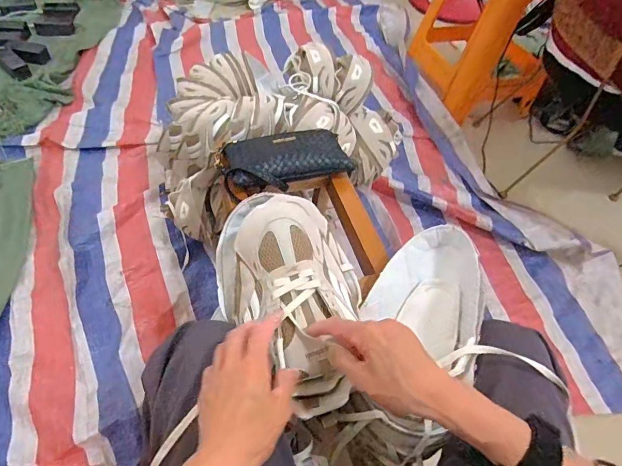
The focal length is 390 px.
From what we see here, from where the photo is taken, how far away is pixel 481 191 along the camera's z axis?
117.8 centimetres

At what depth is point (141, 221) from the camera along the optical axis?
0.951 metres

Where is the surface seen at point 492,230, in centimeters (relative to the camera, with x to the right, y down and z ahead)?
(47.7, -0.7, 108.1)

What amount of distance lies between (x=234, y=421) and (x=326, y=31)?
1662mm

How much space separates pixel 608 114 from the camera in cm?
128.8

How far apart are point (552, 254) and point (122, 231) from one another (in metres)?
1.136

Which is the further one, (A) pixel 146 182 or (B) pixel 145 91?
(B) pixel 145 91

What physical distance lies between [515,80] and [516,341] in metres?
1.253

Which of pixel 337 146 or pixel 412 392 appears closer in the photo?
pixel 412 392

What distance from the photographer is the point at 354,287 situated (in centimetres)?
51.4

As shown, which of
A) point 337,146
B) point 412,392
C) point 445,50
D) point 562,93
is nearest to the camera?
point 412,392

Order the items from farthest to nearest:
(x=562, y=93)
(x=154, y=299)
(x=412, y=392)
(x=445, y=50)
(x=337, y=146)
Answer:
1. (x=445, y=50)
2. (x=562, y=93)
3. (x=154, y=299)
4. (x=337, y=146)
5. (x=412, y=392)

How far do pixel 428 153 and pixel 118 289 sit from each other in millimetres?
1002

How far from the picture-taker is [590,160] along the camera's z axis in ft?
4.436

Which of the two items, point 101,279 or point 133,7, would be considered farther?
point 133,7

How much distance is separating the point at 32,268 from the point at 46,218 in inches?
5.52

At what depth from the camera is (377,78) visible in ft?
4.976

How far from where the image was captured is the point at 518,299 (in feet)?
3.337

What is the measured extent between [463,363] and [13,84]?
1449 mm

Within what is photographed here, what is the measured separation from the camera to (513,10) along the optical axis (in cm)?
113.9

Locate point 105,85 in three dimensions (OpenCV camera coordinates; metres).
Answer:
(-0.690, -0.494, 1.240)

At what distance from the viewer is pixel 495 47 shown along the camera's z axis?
1217 millimetres

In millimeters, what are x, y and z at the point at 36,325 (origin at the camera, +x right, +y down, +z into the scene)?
(-571, 192, 755)
